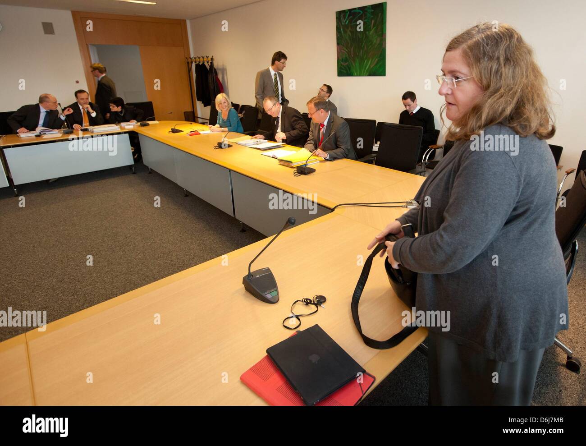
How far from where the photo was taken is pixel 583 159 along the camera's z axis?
327 cm

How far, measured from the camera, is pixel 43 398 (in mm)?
922

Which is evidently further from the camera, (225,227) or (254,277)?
(225,227)

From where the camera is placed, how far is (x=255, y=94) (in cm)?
532

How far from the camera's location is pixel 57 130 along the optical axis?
17.3 feet

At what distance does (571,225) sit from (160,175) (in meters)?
5.46

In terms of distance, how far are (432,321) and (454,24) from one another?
426cm

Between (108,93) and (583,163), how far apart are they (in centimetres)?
709

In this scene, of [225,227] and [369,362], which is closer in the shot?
[369,362]

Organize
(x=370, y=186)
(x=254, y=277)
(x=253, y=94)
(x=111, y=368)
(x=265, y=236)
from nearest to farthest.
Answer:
(x=111, y=368)
(x=254, y=277)
(x=370, y=186)
(x=265, y=236)
(x=253, y=94)

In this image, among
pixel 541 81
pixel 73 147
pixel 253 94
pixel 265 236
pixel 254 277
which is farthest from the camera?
pixel 253 94

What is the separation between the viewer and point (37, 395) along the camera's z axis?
928mm

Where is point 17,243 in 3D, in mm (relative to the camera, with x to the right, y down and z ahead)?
(-2751, 207, 3475)

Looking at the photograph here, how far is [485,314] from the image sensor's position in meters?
0.95

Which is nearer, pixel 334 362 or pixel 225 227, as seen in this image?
pixel 334 362

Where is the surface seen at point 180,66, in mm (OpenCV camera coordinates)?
(-2806, -3918, 8719)

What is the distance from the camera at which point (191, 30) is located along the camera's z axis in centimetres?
867

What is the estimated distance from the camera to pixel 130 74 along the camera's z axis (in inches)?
322

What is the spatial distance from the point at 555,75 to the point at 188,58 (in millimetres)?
7871

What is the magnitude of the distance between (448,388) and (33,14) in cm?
878

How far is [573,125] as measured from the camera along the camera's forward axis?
3504 millimetres

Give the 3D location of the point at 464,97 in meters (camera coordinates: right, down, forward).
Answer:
(0.44, -0.32, 0.90)

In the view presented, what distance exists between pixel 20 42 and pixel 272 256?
25.5ft
